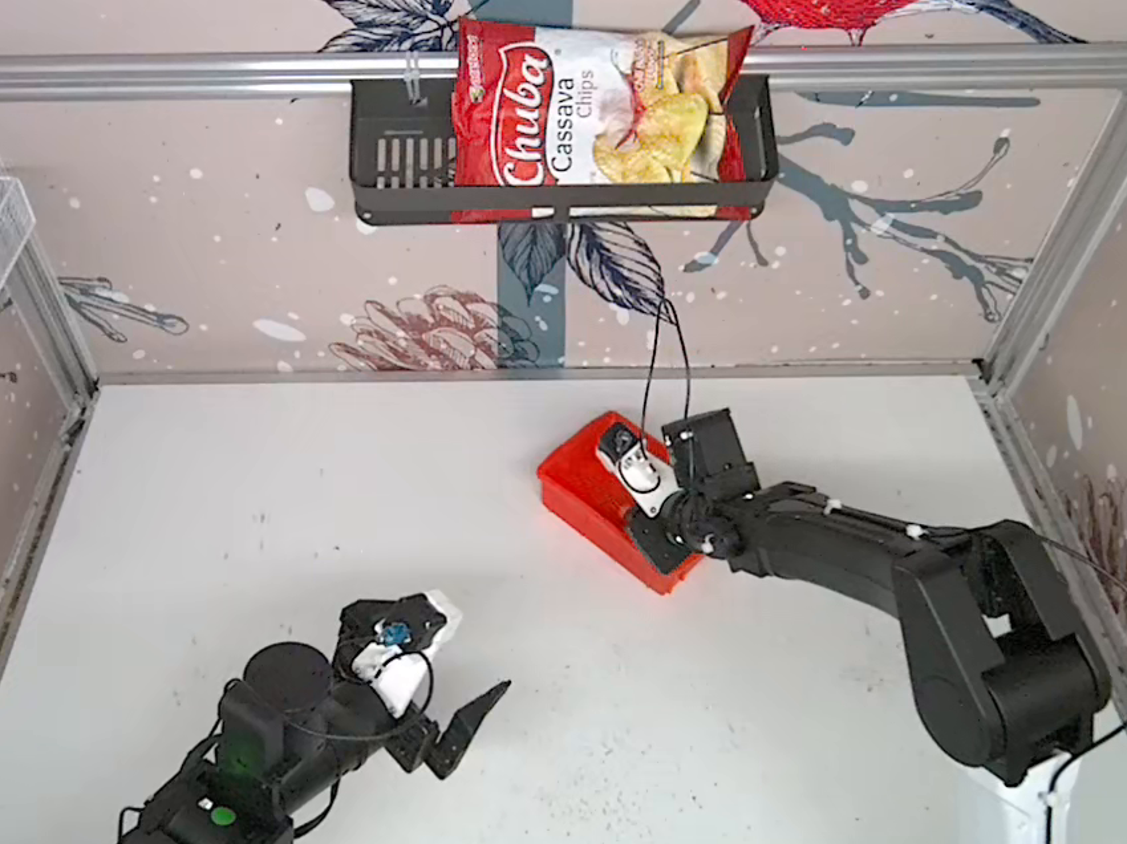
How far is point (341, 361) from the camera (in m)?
1.259
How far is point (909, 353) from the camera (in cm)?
126.6
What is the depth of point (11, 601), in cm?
108.2
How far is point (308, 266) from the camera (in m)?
1.169
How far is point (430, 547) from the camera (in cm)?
107.2
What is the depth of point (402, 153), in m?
0.961
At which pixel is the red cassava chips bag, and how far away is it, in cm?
(539, 104), 88.9 cm
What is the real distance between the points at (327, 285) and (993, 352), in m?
0.853
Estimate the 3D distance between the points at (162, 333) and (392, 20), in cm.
50.6
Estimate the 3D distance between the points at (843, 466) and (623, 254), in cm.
36.7
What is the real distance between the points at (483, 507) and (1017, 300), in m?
0.716
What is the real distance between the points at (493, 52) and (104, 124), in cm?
42.7
